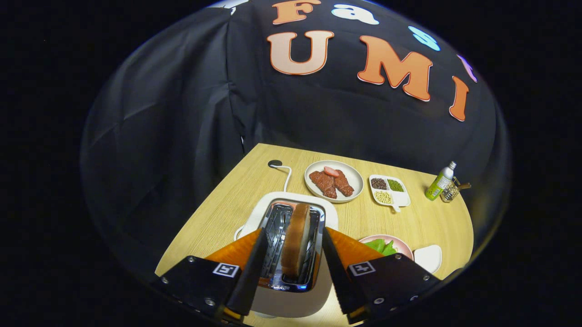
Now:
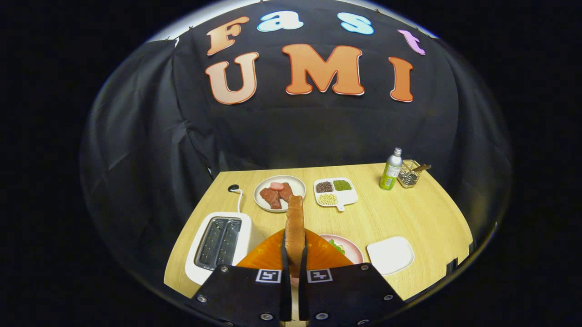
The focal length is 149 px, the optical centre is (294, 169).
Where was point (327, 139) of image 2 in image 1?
[383, 135]
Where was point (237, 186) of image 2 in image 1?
[280, 162]
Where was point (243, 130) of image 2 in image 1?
[297, 104]
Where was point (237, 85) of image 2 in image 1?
[303, 57]
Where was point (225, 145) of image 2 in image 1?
[270, 117]
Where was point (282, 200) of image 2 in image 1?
[336, 189]
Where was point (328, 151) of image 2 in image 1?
[381, 147]
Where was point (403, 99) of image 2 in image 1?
[458, 117]
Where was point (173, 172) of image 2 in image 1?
[201, 135]
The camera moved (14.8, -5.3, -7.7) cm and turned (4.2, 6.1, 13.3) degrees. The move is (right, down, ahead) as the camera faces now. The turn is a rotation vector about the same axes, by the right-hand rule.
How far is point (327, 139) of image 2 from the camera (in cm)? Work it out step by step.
In image 1: (383, 135)
Lens distortion: too large to triangulate
Estimated depth ≈ 75.6 cm
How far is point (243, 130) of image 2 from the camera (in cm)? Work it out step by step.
In image 1: (297, 104)
Lens distortion: too large to triangulate
Estimated depth ≈ 78.5 cm
